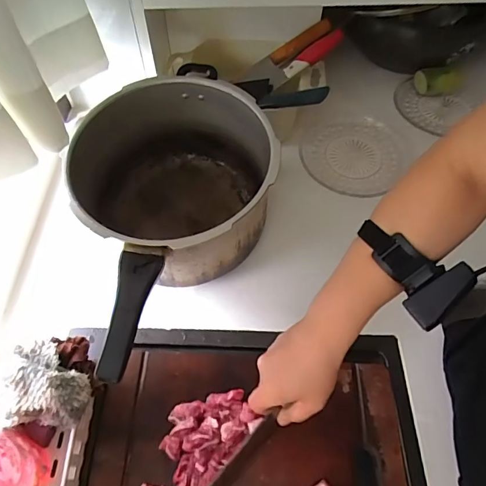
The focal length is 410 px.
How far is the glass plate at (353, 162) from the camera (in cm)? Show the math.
Edge pixels: (299, 157), (408, 158)
Actual size ≈ 20.1 cm
Size in pixels = √((408 - 299)² + (158 - 157)²) = 109 px
Distance from the camera = focal length · actual size / size in pixels = 410 · 20.1 / 109 = 75.6 cm
